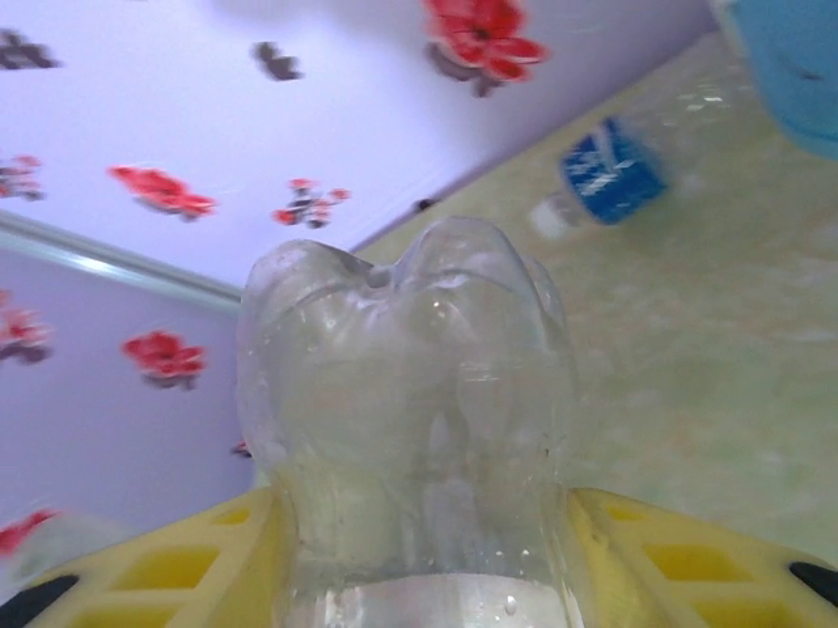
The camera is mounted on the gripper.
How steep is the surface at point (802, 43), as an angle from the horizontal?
1°

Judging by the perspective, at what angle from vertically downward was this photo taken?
54°

